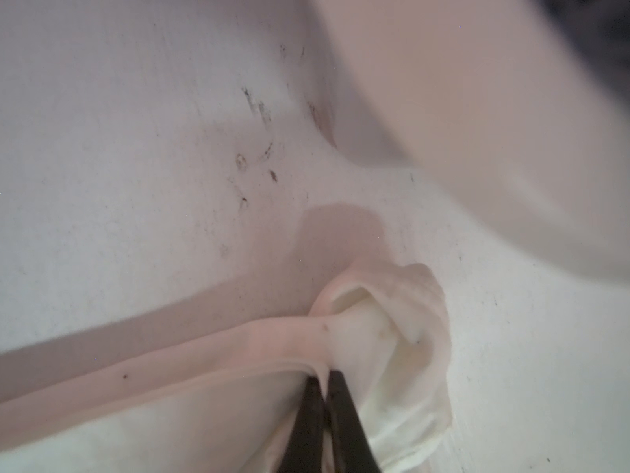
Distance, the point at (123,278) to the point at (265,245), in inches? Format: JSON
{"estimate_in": 2.1}
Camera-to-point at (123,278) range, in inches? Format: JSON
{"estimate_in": 4.0}
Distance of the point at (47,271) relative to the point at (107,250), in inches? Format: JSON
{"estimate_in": 0.8}
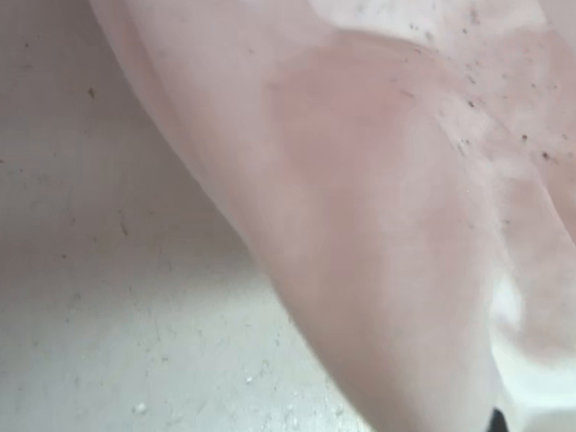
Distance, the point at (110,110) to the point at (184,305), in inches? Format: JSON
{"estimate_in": 2.3}
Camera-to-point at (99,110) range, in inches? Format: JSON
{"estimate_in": 6.5}
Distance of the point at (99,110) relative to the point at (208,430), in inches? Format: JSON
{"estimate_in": 3.9}
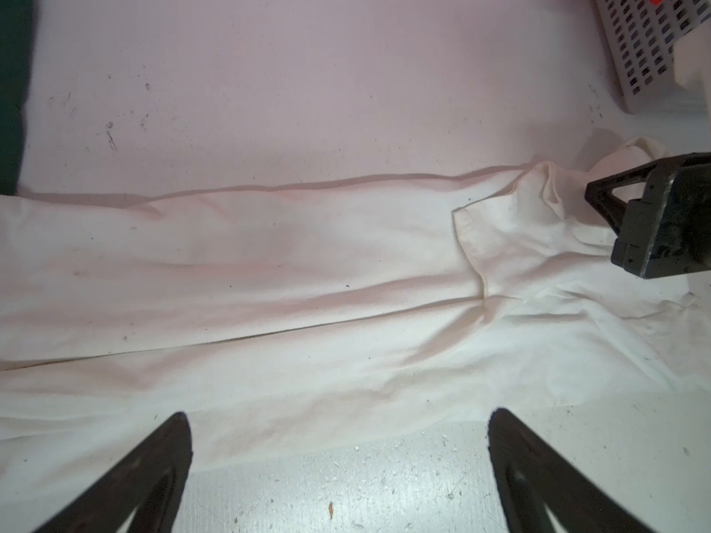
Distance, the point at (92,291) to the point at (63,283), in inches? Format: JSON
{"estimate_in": 0.7}
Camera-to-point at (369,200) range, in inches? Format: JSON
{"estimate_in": 10.4}
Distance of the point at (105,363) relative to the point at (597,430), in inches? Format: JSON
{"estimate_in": 15.9}
